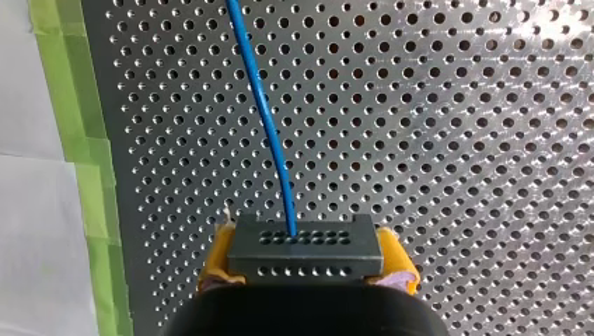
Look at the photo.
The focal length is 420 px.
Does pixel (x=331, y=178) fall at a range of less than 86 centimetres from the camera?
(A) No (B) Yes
(B)
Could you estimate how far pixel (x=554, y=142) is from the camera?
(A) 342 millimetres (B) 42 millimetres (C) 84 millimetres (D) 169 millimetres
(A)
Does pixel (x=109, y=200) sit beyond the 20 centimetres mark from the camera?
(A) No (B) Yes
(B)
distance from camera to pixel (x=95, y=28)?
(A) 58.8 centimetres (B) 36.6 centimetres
(B)
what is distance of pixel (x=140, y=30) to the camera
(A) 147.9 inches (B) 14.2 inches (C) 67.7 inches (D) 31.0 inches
(B)
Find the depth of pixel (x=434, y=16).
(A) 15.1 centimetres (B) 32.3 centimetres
(B)
